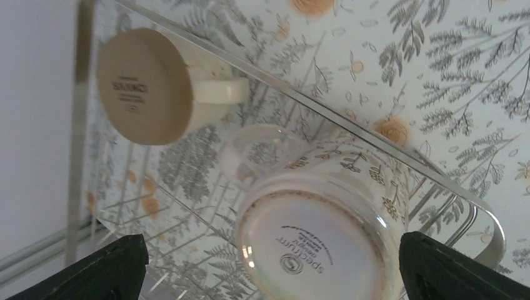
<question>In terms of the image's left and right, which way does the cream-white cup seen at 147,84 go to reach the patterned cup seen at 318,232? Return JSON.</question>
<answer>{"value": "right"}</answer>
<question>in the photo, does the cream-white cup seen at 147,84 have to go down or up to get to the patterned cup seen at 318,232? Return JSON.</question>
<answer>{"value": "down"}</answer>
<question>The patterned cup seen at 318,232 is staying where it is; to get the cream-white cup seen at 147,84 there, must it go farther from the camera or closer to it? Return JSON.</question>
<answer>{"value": "closer"}</answer>
